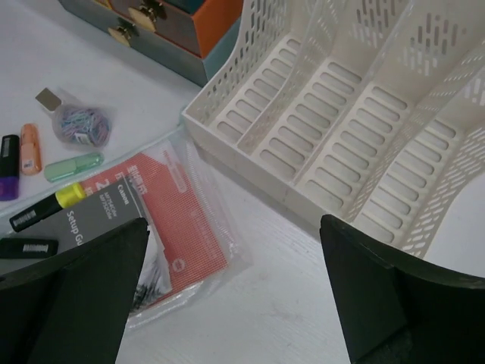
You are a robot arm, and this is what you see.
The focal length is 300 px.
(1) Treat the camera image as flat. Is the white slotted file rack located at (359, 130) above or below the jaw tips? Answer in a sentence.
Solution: In the camera image, the white slotted file rack located at (359, 130) is above the jaw tips.
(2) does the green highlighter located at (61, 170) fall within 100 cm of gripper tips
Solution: Yes
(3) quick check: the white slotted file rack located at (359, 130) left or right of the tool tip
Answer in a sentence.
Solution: To grasp the white slotted file rack located at (359, 130), the jaws have to slide right.
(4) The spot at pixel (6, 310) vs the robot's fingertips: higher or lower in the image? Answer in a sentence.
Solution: In the image, the spot at pixel (6, 310) appears lower than the robot's fingertips.
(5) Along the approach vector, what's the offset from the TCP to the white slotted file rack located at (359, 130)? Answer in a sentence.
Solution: The along-axis distance from the fingertips to the white slotted file rack located at (359, 130) works out to 26.5 cm.
